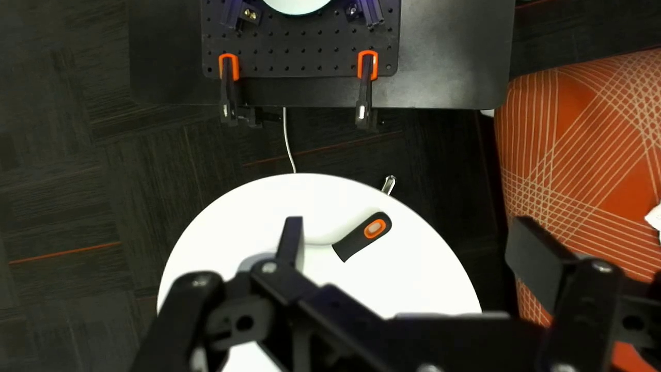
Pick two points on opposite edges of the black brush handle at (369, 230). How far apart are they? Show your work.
True span ≈ 10.4 cm
Opposite edges: (337, 255), (388, 217)
Span in pixels = √((388 − 337)² + (255 − 217)²) = 64 px
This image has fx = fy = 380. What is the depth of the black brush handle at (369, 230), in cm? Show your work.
Depth = focal length × true span ÷ span in pixels = 380 × 10.4 ÷ 64 = 61.8 cm
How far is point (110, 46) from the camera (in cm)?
147.6
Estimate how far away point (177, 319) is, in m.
0.092
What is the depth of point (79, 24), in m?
1.491
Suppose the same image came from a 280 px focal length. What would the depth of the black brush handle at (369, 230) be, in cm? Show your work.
Depth = focal length × true span ÷ span in pixels = 280 × 10.4 ÷ 64 = 45.5 cm
